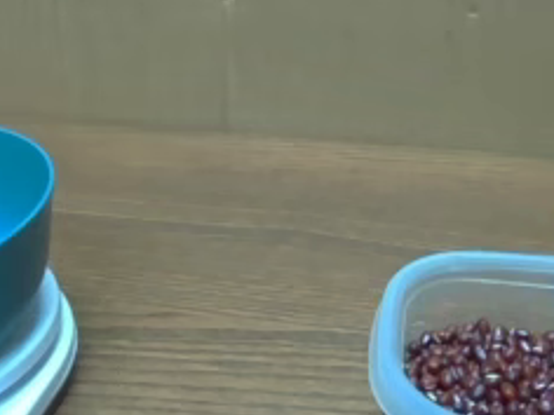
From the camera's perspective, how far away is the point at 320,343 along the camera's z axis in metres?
0.401

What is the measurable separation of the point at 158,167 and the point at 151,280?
154 mm

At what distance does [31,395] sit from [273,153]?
319 mm

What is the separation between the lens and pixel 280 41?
0.604 m

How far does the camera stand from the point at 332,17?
1.926 ft

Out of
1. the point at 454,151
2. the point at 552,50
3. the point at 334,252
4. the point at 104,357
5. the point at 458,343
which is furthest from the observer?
the point at 454,151

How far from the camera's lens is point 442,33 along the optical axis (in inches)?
22.63

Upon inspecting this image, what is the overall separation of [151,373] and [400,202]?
232 millimetres

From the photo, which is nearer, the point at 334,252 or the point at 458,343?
the point at 458,343

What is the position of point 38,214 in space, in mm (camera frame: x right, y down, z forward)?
(-98, 3, 315)

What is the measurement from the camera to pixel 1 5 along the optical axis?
2.097 ft

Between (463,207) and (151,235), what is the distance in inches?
8.46

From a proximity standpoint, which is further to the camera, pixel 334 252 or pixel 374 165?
pixel 374 165

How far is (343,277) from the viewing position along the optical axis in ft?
1.491

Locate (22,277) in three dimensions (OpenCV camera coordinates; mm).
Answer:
(-105, 29, 319)

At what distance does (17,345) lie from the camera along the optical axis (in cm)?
34.0

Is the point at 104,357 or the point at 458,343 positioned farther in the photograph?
the point at 104,357

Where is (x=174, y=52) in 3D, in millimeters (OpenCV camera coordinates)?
(-84, -129, 627)

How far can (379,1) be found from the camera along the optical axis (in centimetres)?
57.3

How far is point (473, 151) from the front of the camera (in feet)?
2.003

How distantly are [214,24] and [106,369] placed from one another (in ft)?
1.056

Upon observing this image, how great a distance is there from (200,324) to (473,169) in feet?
0.890

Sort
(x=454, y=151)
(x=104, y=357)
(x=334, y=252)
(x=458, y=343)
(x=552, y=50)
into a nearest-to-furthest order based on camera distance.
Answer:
(x=458, y=343)
(x=104, y=357)
(x=334, y=252)
(x=552, y=50)
(x=454, y=151)
